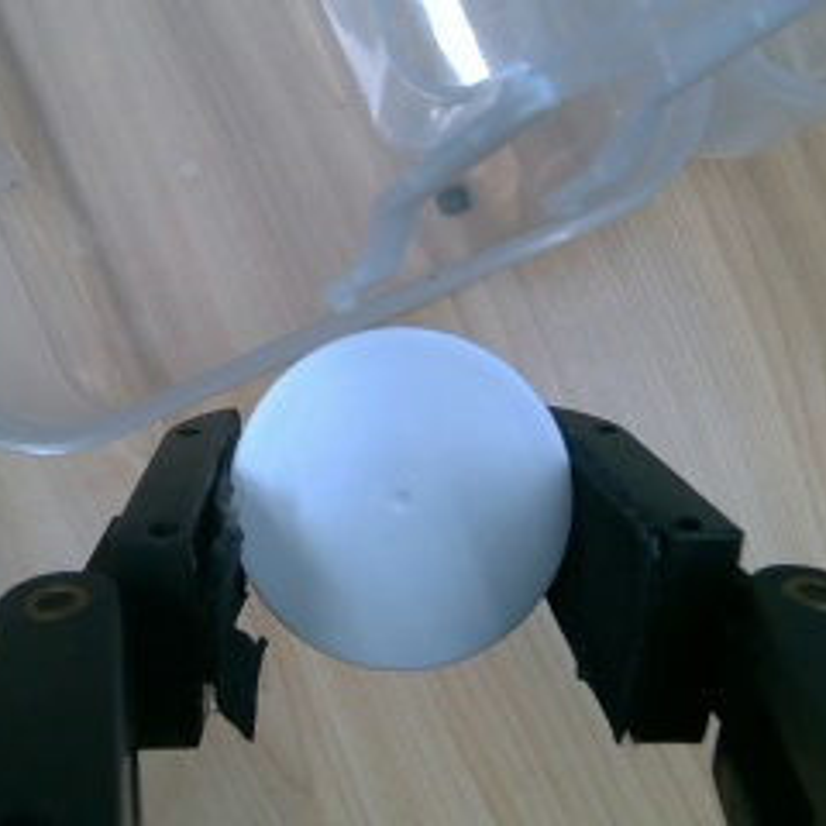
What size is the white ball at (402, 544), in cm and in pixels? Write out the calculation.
Actual span ≈ 3.8 cm
Edge pixels: (402, 328), (402, 665)
Apparent span = 665 − 328 = 337 px
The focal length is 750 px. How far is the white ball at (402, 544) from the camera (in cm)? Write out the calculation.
Distance = focal length × actual span / apparent span = 750 × 3.8 / 337 = 8.5 cm
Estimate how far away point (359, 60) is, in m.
0.26
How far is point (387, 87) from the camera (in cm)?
26.1
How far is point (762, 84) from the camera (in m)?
0.27
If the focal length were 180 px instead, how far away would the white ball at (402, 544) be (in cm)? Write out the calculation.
Distance = focal length × actual span / apparent span = 180 × 3.8 / 337 = 2.0 cm
